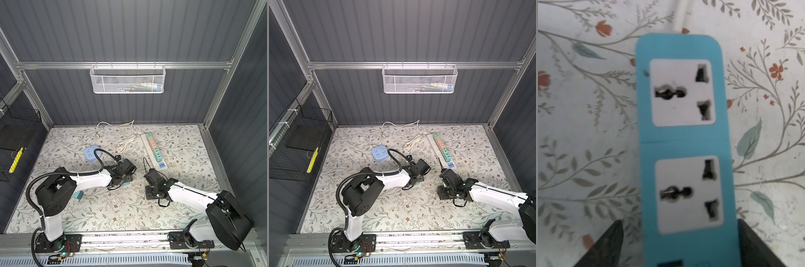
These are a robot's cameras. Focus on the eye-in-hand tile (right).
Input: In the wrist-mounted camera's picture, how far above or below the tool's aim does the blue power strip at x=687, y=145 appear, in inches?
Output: up by 2.0
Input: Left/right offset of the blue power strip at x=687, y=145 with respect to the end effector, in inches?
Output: right by 0.2
